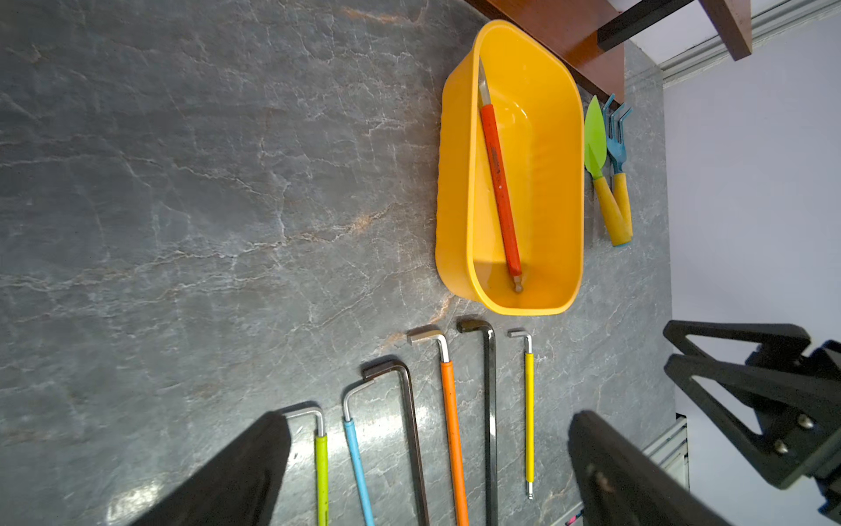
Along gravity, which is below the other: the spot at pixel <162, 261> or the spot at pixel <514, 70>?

The spot at pixel <162, 261>

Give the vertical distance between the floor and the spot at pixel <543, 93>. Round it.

4 cm

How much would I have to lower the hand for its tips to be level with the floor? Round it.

16 cm

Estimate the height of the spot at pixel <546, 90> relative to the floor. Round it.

4 cm

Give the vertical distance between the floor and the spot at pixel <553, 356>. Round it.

0 cm

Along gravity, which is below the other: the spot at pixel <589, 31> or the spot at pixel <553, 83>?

The spot at pixel <589, 31>

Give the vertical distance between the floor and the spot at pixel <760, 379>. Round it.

20 cm

